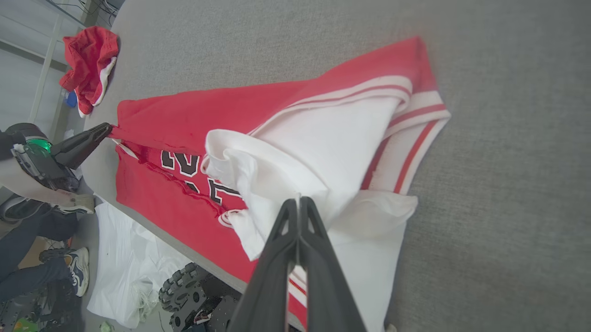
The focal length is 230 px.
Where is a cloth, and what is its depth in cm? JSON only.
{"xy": [91, 47], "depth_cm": 41.3}
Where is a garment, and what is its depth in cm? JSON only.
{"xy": [292, 136], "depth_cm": 13.3}
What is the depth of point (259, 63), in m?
0.19
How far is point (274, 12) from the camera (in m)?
0.19
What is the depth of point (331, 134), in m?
0.12
